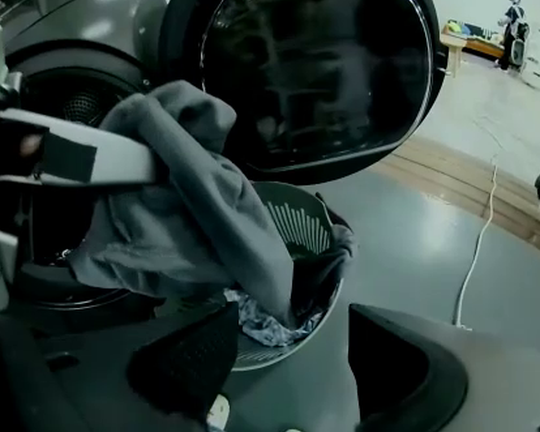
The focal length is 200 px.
The distance from the camera to the point at (407,293) minus the distance to the point at (345,67) comes out to 21cm.
In camera coordinates, the point at (326,359) has a depth of 41cm.
The basket located at (317,223) sits 39cm from the camera.
The depth of the point at (376,150) is 31cm.
